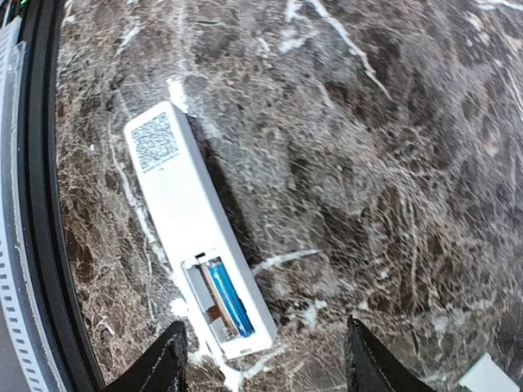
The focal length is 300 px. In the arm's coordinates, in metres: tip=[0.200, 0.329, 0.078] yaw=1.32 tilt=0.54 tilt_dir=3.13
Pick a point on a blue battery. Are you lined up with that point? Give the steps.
Blue battery: pixel (223, 284)
Spot straight below the gripper: (282, 287)
Offset right in the image ≈ -0.028 m
Offset up in the image ≈ 0.005 m
Image right, in the arm's axes = (cos(yaw), sin(yaw)) = (cos(1.32), sin(1.32)) = (0.248, 0.969)
Image up, in the arm's axes = (-sin(yaw), cos(yaw)) = (-0.969, 0.248)
Move = offset right * image right + offset up * image up = -0.028 * (0.248, 0.969) + 0.005 * (-0.969, 0.248) = (-0.012, -0.026) m
Goal = tip + move = (0.200, 0.329) + (-0.012, -0.026) = (0.188, 0.303) m
Distance to move = sqrt((-0.012)^2 + (-0.026)^2) = 0.029 m
Lined up (within 0.02 m)? 0.029 >= 0.02, so no
